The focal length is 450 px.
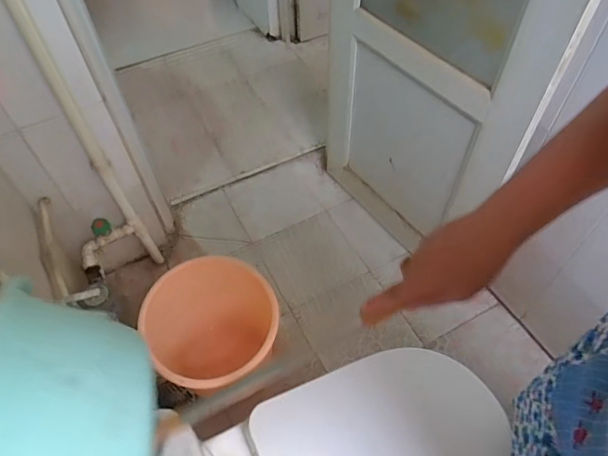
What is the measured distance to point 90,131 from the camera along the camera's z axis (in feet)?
3.588

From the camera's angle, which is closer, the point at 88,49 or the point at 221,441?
the point at 221,441

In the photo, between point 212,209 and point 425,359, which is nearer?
point 425,359

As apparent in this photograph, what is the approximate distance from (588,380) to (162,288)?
0.984 m

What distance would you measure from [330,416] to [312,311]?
60.4 centimetres

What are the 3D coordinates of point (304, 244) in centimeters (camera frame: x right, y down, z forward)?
(0.1, 5.7, 154.4)

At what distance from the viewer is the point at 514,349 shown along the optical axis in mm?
1289

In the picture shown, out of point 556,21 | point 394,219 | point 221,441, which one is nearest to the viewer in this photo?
point 556,21

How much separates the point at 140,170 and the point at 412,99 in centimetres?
77.6

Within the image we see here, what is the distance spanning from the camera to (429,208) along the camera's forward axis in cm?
133.3

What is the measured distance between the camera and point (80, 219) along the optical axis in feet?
4.138

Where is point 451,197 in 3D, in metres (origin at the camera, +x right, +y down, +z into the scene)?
(0.411, -0.085, 1.238)

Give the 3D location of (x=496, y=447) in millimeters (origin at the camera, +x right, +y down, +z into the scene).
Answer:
(344, 393, 798)

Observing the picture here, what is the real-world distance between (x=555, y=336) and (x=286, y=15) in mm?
1864

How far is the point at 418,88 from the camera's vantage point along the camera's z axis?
1104 mm

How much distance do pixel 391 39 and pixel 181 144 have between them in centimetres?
97.4

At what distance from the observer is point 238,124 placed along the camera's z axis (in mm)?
1882

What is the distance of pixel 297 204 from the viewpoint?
1.635 m

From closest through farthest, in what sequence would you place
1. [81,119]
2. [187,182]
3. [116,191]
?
[81,119], [116,191], [187,182]

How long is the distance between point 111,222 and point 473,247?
45.44 inches

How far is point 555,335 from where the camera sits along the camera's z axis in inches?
51.59

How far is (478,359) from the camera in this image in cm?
127.4

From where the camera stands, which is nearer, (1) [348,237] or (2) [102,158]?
(2) [102,158]
